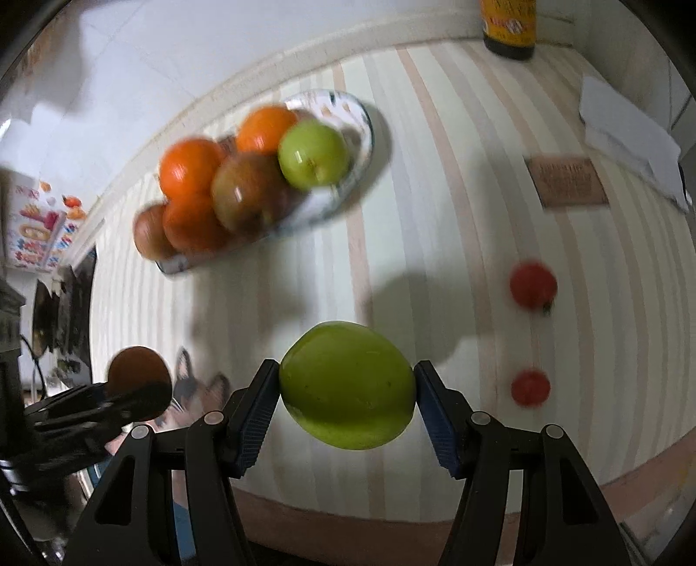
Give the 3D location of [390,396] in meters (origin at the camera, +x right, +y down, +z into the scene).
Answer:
(0.016, 0.035, 0.088)

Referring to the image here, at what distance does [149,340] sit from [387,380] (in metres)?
0.327

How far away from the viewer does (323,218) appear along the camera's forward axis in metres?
0.207

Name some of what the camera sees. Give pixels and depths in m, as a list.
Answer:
- green apple (345, 385): 0.087 m

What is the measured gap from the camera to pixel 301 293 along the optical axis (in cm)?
20.4

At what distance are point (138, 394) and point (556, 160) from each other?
0.339 meters

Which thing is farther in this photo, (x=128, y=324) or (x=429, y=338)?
(x=128, y=324)

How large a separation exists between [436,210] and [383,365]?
0.131 meters

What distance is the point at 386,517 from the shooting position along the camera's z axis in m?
0.154

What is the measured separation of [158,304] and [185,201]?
0.161 m

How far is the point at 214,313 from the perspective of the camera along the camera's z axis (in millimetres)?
235

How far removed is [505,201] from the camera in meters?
0.160

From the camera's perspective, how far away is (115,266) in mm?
350

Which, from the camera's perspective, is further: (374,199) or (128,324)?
(128,324)

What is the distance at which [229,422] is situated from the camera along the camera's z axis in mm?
68

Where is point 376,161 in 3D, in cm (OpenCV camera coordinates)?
(2.5, -10.9, 19.8)

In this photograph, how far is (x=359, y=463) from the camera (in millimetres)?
169
